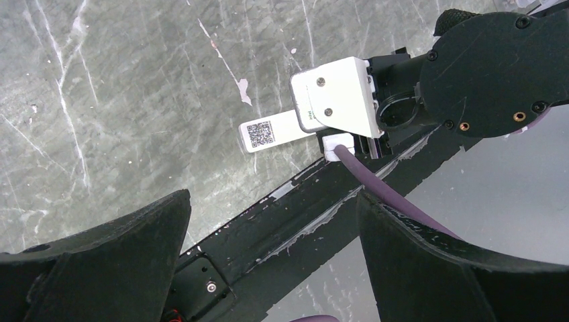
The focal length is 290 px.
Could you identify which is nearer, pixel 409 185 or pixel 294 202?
pixel 294 202

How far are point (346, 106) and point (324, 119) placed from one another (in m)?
0.016

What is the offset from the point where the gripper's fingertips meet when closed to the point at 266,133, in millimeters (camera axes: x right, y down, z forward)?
(-14, -51, 186)

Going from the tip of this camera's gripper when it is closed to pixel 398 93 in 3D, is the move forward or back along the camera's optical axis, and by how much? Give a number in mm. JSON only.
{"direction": "forward", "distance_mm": 73}

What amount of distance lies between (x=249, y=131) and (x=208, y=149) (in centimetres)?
5.4

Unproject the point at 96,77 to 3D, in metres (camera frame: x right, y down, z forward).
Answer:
(-0.198, -0.090, 0.302)

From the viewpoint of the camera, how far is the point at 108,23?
30.4cm

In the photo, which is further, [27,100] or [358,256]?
[358,256]

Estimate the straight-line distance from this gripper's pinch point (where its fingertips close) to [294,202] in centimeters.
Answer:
22.3

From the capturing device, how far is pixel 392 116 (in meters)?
0.230

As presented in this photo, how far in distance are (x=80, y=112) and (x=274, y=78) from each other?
21.6cm

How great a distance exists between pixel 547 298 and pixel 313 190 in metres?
0.331

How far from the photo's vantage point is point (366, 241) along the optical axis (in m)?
0.130

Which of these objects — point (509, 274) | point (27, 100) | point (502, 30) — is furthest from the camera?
point (27, 100)

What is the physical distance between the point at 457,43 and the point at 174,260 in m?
0.165

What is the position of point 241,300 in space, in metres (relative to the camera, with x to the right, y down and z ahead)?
(-0.051, 0.166, 0.348)

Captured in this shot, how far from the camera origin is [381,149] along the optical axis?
232mm

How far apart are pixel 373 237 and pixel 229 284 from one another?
272 mm

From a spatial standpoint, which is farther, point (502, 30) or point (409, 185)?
point (409, 185)

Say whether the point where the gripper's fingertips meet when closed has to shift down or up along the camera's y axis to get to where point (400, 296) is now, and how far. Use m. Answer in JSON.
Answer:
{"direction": "down", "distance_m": 0.026}

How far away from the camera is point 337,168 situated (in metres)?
0.385

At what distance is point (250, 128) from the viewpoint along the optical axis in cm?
33.0

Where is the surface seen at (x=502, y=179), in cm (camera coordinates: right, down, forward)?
(35.8, 2.7, 47.0)

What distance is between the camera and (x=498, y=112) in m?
0.133

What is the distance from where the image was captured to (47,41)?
0.289 m

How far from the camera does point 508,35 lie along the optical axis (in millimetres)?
122

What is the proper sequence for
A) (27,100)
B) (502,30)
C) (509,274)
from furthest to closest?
(27,100), (502,30), (509,274)
